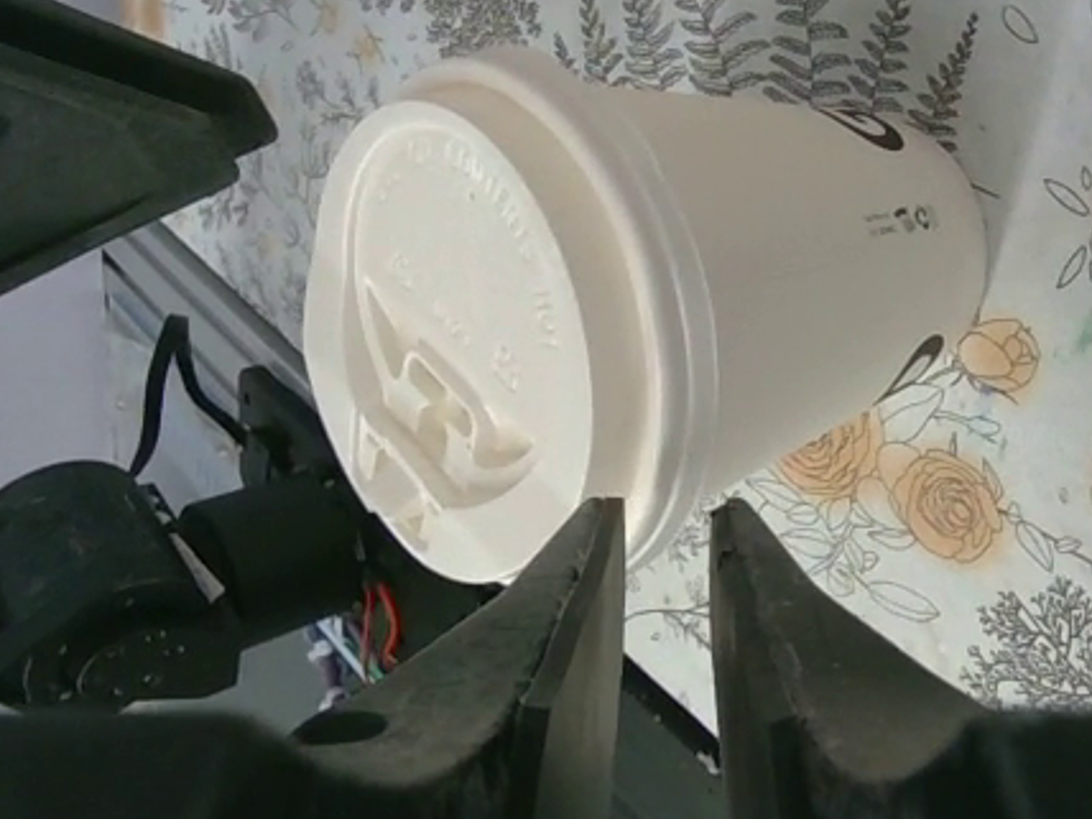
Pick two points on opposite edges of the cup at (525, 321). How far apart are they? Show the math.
Actual size ≈ 11.4 cm
Edges: (310, 281), (894, 390)
Size in pixels = √((894 − 310)² + (390 − 281)²) = 594 px
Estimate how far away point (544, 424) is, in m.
0.168
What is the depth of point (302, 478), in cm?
46.1
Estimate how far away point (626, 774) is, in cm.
37.3
